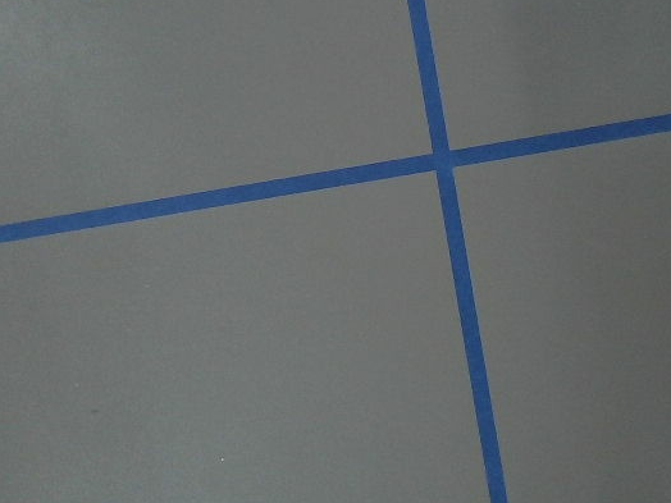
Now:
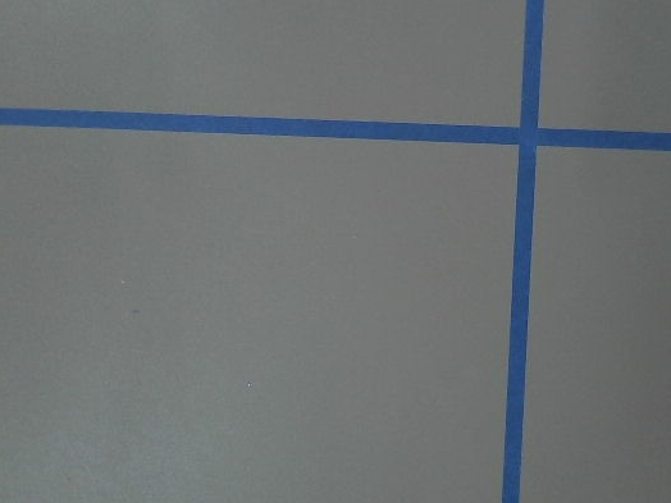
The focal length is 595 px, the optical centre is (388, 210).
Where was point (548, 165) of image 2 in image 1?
[467, 184]
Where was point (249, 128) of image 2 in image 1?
[172, 208]
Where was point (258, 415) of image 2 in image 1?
[237, 488]
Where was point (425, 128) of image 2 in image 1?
[343, 173]
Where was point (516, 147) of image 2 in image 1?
[434, 173]
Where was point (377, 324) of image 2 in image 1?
[336, 372]
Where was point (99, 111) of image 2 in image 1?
[21, 222]
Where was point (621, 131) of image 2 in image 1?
[528, 137]
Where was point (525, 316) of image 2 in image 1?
[477, 333]
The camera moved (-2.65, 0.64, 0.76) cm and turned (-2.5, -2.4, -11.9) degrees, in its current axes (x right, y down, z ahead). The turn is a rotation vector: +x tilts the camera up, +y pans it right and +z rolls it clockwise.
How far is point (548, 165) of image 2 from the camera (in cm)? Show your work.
Match in image 1: (467, 184)
Lens distortion: small
With the camera's turn undone = (467, 184) rotated by (2.5, 2.4, 11.9) degrees = (499, 177)
Disparity in x = 499 − 548 = -49 px
Pixels from centre = 499 − 388 = 111 px
Depth = (focal length × move right − pixels from centre × move ahead) / disparity = (595 × (-2.65) − 111 × 0.76) / (-49) = (-1576.75 − 84.36) / (-49) = -1661.11 / (-49) = 33.9 cm
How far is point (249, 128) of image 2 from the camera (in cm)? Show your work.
Match in image 1: (172, 208)
Lens distortion: small
With the camera's turn undone = (172, 208) rotated by (2.5, 2.4, 11.9) degrees = (207, 141)
Disparity in x = 207 − 249 = -42 px
Pixels from centre = 207 − 388 = -181 px
Depth = (focal length × move right − pixels from centre × move ahead) / disparity = (595 × (-2.65) − (-181) × 0.76) / (-42) = (-1576.75 − (-137.56)) / (-42) = -1439.19 / (-42) = 34.3 cm
